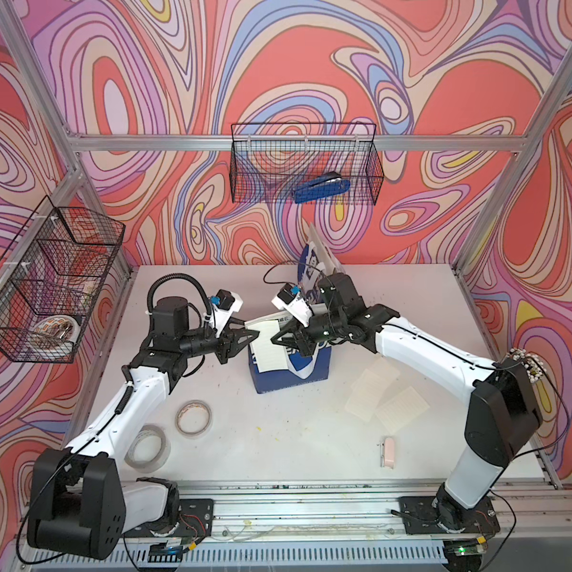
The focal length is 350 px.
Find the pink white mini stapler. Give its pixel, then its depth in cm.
(389, 443), 82.0 cm
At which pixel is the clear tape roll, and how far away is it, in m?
(150, 451), 0.833 m
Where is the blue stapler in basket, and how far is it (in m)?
(328, 185), 0.908 m
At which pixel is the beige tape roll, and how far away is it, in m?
(193, 418), 0.890 m
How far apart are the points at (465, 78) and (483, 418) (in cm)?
78.5
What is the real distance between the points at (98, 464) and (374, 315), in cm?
47.7
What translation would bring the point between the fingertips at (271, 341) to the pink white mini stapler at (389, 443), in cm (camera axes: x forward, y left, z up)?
2.8, -27.6, -24.3
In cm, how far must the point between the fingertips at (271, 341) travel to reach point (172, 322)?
24.5
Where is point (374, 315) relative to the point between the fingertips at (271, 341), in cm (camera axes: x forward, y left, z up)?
-15.8, -19.0, 6.6
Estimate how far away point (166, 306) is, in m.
0.640
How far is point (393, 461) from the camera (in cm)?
80.6
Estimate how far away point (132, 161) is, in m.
0.964
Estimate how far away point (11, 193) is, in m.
0.733
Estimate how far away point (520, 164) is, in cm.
94.0
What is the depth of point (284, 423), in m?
0.884
